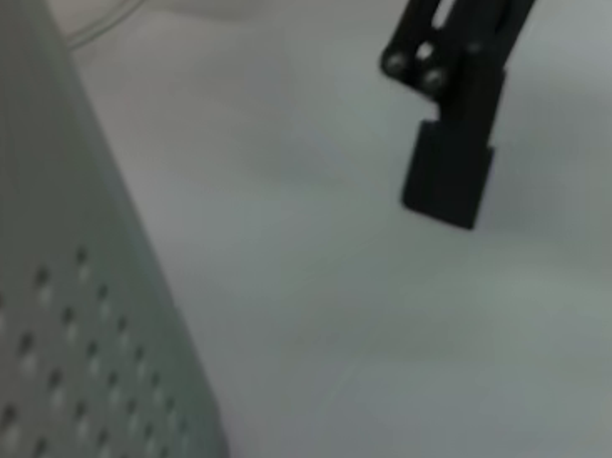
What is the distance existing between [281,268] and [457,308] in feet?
0.17

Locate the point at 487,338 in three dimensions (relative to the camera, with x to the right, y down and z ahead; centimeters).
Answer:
(4.8, 2.9, 26.5)

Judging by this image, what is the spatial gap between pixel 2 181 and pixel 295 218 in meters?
0.18

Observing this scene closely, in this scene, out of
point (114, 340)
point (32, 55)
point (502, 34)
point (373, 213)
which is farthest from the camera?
point (373, 213)

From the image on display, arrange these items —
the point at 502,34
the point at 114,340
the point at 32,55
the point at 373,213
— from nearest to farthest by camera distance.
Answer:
1. the point at 32,55
2. the point at 114,340
3. the point at 502,34
4. the point at 373,213

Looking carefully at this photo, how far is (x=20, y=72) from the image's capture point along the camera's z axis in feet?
0.42

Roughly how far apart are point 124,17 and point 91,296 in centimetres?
21.9

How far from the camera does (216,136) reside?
0.32 m

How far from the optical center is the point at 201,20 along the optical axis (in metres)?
0.35

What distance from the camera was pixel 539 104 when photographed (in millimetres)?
308

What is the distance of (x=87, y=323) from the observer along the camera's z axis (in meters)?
0.15

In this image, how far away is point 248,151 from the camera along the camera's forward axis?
1.025ft

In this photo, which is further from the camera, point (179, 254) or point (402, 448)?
point (179, 254)

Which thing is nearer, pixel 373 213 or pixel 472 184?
pixel 472 184

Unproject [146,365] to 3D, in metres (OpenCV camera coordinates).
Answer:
(-0.027, 0.023, 0.176)

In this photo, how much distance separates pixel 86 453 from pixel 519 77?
20.9cm

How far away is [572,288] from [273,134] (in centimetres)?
10.3

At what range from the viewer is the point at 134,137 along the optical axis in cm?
32.2

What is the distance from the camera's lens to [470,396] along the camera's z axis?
10.07 inches

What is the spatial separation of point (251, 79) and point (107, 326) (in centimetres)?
18.3

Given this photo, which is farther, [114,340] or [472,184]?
[472,184]

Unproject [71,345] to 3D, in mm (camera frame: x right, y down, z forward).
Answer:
(-32, 16, 143)

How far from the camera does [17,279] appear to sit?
127mm
